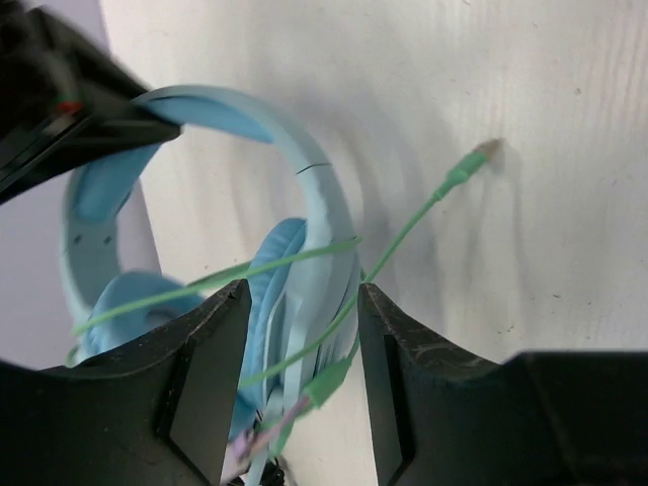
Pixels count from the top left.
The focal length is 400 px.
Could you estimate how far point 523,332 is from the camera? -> 212 millimetres
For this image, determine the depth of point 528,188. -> 189 millimetres
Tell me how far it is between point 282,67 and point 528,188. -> 192 millimetres
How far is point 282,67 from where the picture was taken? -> 290 millimetres
